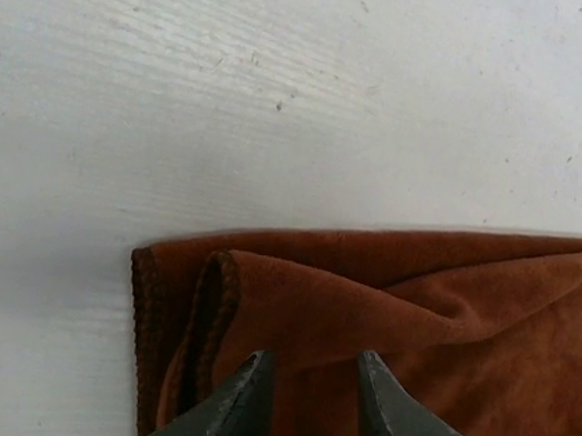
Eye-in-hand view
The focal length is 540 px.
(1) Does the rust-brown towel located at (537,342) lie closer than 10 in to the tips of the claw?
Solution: Yes
